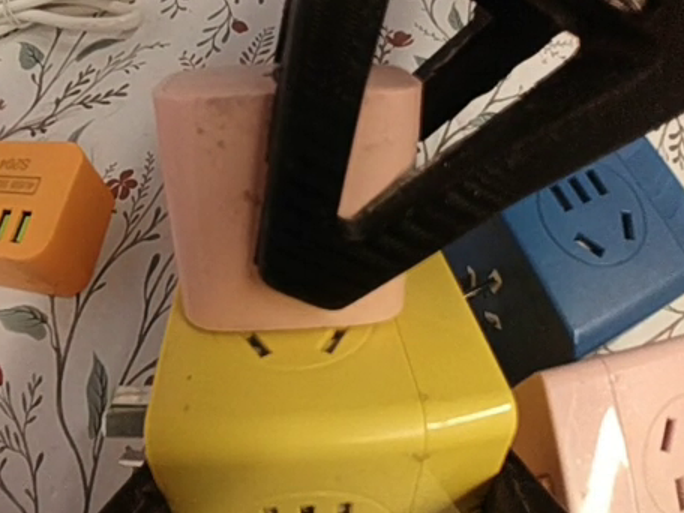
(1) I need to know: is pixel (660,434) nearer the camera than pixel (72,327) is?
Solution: Yes.
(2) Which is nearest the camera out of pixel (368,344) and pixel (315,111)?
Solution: pixel (315,111)
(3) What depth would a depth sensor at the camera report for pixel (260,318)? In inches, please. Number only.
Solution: 3.4
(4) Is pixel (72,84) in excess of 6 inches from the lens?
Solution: Yes.
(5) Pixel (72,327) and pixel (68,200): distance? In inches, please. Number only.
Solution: 1.8
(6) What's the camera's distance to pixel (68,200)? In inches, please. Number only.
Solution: 6.1
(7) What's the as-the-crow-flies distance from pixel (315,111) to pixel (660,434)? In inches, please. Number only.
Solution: 3.9
